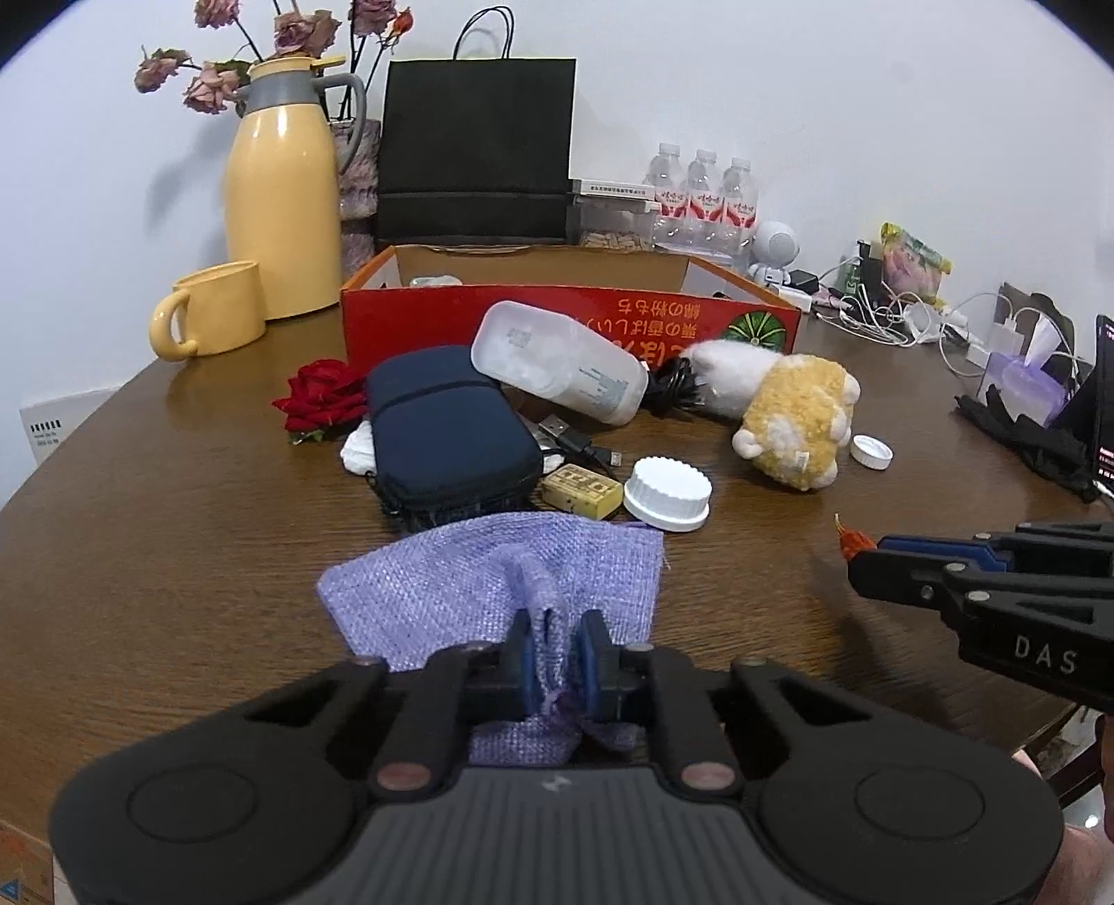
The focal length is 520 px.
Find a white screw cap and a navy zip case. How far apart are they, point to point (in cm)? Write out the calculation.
White screw cap: at (667, 495), depth ≈ 22.2 cm
Navy zip case: at (446, 432), depth ≈ 22.2 cm
Difference across the image ≈ 10.0 cm
Depth difference = 22.2 - 22.2 = 0.0 cm
Total distance = √(difference across the image² + depth difference²) = √(10.0² + 0.0²) = 10.0 cm
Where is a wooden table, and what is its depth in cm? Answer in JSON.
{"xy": [175, 557], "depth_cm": 18.8}
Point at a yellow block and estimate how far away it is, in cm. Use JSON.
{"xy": [582, 493], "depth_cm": 22.5}
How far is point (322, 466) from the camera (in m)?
0.254
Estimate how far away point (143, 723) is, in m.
0.122
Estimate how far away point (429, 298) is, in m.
0.299
